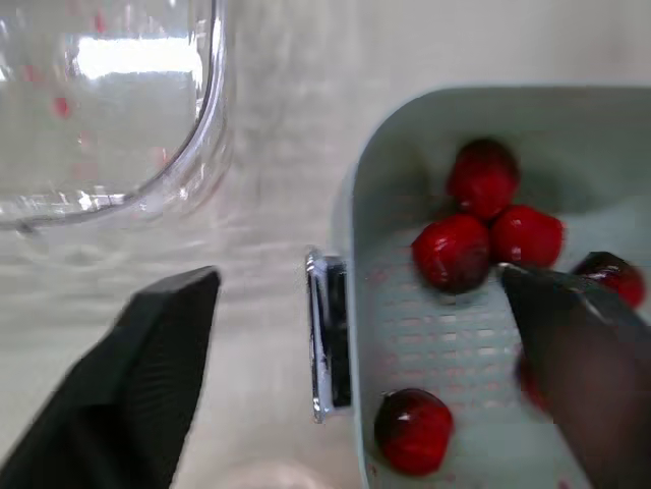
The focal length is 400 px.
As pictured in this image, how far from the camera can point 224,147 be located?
0.532 ft

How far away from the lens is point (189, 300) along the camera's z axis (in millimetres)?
80

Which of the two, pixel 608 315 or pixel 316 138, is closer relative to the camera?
pixel 608 315

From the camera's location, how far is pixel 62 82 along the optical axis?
0.520 ft

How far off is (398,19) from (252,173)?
90mm

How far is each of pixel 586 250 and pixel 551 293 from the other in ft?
0.37

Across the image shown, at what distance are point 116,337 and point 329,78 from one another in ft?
0.45

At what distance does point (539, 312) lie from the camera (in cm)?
8.4

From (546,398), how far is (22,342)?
18.1cm

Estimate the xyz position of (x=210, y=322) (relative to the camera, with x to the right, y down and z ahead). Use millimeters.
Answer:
(-27, 18, 93)

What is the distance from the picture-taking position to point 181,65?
16.2 centimetres

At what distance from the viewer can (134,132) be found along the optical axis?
160 millimetres

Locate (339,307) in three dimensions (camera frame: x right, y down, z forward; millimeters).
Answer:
(3, 16, 102)

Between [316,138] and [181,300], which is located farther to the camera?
[316,138]

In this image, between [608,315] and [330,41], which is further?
[330,41]

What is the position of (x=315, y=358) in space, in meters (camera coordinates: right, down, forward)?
(-0.003, 0.028, 0.100)

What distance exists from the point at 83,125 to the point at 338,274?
5.01 inches

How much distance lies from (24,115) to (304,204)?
4.58 inches

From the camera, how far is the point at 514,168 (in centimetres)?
15.3

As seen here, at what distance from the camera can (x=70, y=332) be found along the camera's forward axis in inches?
6.23

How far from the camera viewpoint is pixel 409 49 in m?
0.17
